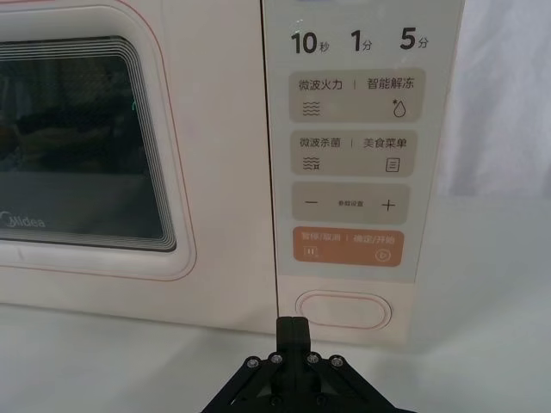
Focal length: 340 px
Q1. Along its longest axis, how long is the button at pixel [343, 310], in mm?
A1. About 57 mm.

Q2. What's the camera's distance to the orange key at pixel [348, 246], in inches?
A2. Roughly 7 in.

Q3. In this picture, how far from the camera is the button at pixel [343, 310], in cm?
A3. I'd say 21 cm.

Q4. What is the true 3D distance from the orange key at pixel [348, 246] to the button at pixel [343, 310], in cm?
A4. Close to 5 cm.

